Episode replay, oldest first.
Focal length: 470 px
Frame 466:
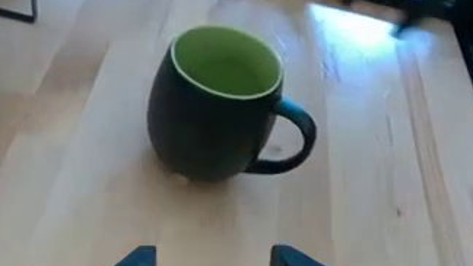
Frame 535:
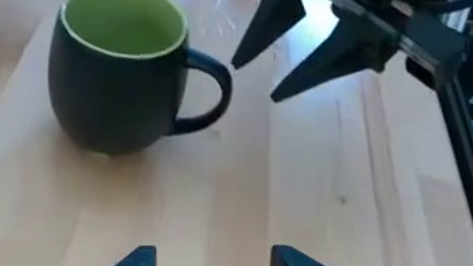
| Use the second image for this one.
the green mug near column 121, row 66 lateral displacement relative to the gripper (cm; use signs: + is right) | -4 |
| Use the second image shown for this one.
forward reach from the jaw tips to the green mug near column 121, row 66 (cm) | 20 |
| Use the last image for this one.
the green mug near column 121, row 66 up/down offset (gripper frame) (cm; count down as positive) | -2 |
